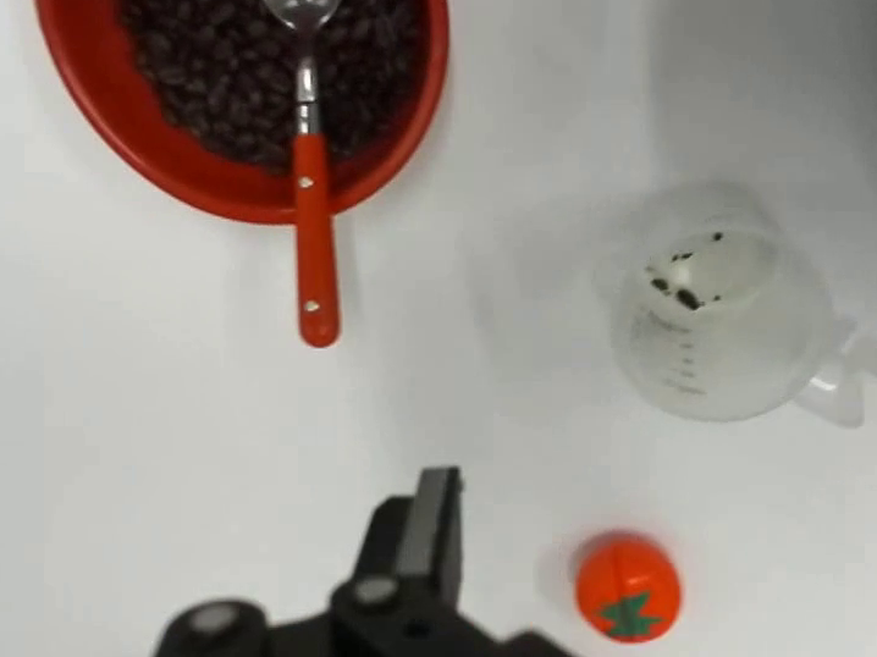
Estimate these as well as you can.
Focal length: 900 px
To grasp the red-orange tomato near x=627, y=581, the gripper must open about 0.060m.
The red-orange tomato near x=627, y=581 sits 0.498m from the camera.
